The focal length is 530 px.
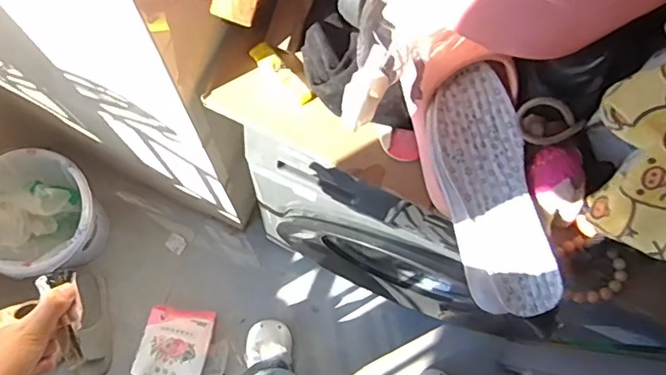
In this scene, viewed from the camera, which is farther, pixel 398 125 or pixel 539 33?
pixel 398 125

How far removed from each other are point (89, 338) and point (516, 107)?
1119mm

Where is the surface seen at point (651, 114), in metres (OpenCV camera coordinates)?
(0.236, -0.054, 0.427)

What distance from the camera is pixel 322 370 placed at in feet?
4.312

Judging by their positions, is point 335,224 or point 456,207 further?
point 335,224

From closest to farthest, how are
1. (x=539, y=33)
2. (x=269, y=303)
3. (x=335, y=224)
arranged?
(x=539, y=33) < (x=335, y=224) < (x=269, y=303)

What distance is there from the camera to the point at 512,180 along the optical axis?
537 millimetres

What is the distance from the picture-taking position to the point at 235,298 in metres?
1.324

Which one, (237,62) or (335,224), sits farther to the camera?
(335,224)

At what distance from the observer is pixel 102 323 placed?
49.22 inches

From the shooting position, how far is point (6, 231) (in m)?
1.038

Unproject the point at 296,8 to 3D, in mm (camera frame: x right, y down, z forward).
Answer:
(-40, -189, 574)

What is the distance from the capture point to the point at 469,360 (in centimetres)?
134.7

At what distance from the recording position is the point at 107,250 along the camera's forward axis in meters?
1.302

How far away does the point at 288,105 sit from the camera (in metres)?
0.582

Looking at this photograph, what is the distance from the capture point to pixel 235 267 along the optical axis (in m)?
1.331

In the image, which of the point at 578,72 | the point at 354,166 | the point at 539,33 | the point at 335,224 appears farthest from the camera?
the point at 335,224

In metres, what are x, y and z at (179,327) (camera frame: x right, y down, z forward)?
(-0.366, 0.332, 1.218)

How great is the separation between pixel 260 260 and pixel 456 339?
1.725 ft

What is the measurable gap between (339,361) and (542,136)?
36.52 inches

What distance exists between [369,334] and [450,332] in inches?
7.90

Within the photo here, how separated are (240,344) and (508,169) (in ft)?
3.115

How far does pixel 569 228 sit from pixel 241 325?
0.939 meters
